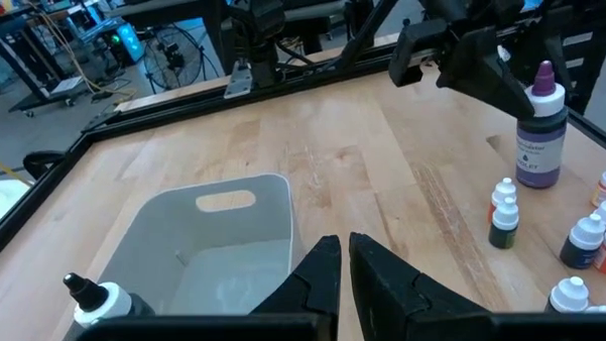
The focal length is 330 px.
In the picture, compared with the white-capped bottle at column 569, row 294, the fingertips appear higher.
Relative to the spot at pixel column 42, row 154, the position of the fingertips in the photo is lower.
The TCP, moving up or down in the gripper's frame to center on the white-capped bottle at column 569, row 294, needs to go 70 millimetres down.
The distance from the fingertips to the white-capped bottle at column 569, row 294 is 171 millimetres.
